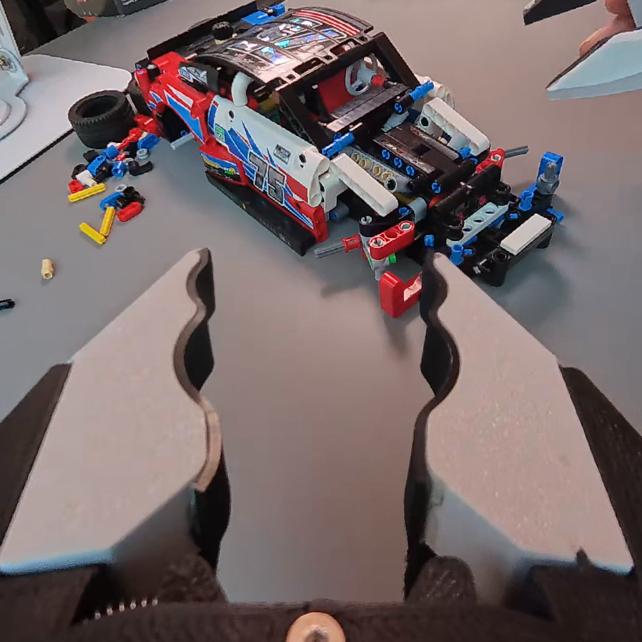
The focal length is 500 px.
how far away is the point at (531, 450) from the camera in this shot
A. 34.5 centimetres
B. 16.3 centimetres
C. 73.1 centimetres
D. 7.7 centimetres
D
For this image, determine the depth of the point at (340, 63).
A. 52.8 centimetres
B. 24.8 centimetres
B
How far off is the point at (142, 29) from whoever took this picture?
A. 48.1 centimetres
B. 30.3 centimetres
A
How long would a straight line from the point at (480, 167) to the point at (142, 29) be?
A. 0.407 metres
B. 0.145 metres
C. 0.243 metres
A
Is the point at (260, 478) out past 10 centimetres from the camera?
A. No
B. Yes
B
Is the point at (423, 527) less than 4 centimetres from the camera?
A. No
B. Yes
A
